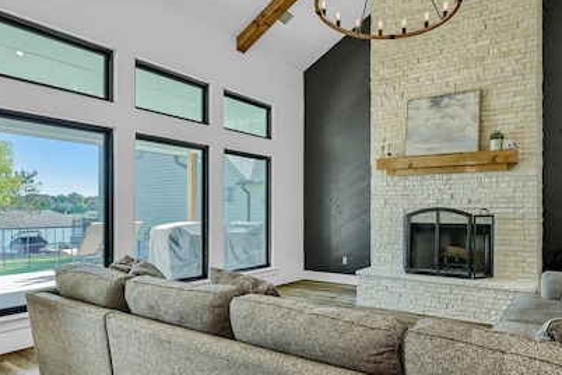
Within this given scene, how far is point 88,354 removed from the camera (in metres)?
2.45

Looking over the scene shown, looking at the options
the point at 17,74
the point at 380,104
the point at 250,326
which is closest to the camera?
the point at 250,326

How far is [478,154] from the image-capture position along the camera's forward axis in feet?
15.3

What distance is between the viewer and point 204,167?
5.73 m

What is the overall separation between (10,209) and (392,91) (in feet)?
14.5

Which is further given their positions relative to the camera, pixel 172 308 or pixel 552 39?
pixel 552 39

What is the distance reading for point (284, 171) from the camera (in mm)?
6863

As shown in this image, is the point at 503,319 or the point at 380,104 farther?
the point at 380,104

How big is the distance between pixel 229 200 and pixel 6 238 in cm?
266

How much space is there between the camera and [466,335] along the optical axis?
1209mm

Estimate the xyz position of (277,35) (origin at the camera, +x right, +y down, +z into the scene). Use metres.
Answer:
(-0.01, -2.19, 6.37)

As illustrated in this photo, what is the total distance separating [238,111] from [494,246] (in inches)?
154

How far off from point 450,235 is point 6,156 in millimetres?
4639

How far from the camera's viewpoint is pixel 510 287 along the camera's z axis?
4.11 metres

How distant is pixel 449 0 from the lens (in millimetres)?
5178

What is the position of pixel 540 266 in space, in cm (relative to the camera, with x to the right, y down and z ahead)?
(299, 91, 445)

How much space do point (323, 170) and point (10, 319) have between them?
4496mm

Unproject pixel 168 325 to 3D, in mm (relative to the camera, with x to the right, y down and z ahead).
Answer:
(-517, 653, 2049)

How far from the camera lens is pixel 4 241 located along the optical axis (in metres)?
4.06

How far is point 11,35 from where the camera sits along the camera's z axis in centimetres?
414

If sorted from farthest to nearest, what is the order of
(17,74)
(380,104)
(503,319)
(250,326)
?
1. (380,104)
2. (17,74)
3. (503,319)
4. (250,326)

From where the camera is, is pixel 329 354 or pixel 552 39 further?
pixel 552 39

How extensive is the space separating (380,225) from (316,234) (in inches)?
62.9
